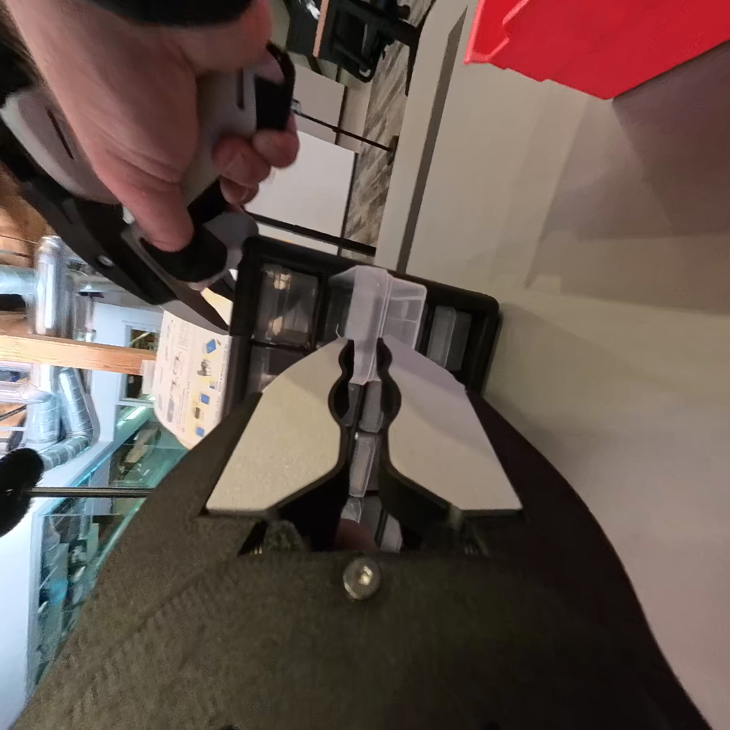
Operator: How much farther off is the point at (x=91, y=391) than the point at (x=405, y=13)?
A. 0.6ft
B. 4.6ft
C. 1.1ft
D. 2.3ft
Robot: B. 4.6ft
Operator: What depth would a depth sensor at the camera report for the point at (x=276, y=118)?
A. 0.2ft
B. 0.5ft
Robot: B. 0.5ft
Operator: Is the point at (x=325, y=548) further away from the camera than the point at (x=338, y=217)?
A. No
B. Yes
Robot: A. No
Operator: Seen from the camera, which is farther off, the point at (x=570, y=210) or the point at (x=0, y=629)?
A. the point at (x=0, y=629)
B. the point at (x=570, y=210)
Robot: A. the point at (x=0, y=629)
Operator: Estimate how far the point at (x=0, y=629) lies from the point at (x=405, y=13) in the physical scene.
A. 3.5ft
B. 18.9ft
C. 6.2ft
D. 10.8ft
Robot: B. 18.9ft
Operator: I need the actual distance from the point at (x=91, y=391) to the point at (x=276, y=118), not the on-screen one.
A. 6.9ft
B. 32.9ft
C. 15.0ft
D. 72.0ft
Robot: C. 15.0ft
Operator: Compute the norm of the vector from the point at (x=570, y=210) to the point at (x=338, y=217).
A. 15.6ft
B. 9.7ft
Robot: A. 15.6ft
